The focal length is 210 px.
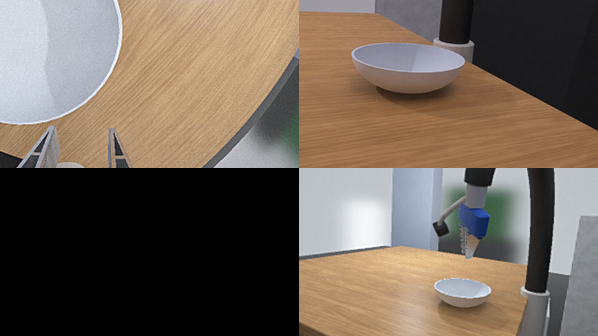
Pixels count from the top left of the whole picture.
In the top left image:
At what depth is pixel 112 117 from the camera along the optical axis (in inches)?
11.85

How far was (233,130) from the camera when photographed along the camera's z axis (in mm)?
660

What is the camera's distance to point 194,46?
31.2 cm

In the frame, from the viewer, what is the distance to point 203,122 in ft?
1.575

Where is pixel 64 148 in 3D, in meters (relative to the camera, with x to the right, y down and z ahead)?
(-0.121, 0.099, 0.287)

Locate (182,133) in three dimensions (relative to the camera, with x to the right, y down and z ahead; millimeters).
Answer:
(75, 108, 452)

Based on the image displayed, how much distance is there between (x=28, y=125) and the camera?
0.231 m

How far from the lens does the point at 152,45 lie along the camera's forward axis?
265 millimetres

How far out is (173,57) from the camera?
299mm

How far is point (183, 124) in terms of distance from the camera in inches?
16.96

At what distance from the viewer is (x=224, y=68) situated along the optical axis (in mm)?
400
